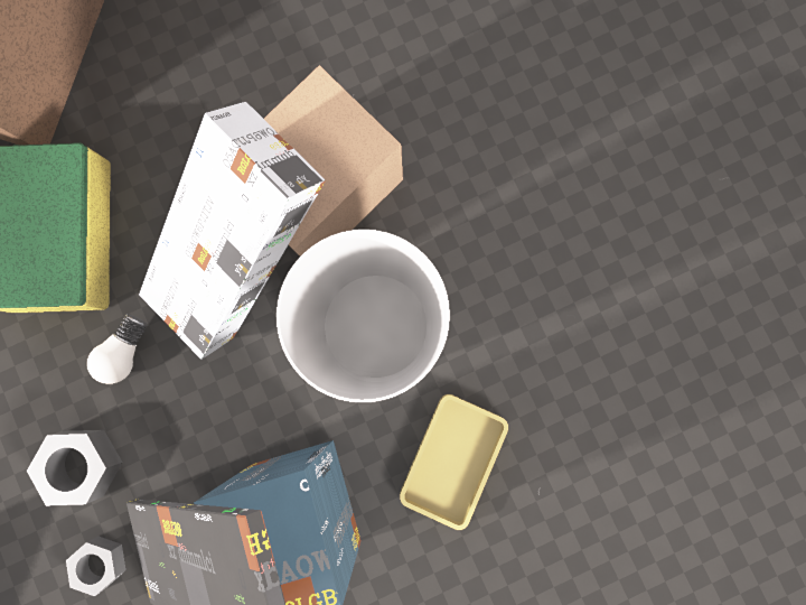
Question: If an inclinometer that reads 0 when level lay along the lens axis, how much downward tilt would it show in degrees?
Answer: 85

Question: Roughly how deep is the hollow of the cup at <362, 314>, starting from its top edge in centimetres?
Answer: 9.4

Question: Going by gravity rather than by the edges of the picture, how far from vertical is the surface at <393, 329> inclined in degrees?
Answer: 90

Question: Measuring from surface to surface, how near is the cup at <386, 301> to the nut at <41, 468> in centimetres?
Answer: 13.6

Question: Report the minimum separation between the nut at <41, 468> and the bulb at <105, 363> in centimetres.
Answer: 2.8

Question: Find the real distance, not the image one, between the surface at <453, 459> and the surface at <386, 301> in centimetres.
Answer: 10.0

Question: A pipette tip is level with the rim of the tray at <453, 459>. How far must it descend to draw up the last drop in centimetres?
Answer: 0.8

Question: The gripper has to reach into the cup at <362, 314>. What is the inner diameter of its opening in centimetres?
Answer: 7.3

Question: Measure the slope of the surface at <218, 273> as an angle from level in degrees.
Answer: 45

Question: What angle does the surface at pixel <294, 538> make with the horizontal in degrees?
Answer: 0

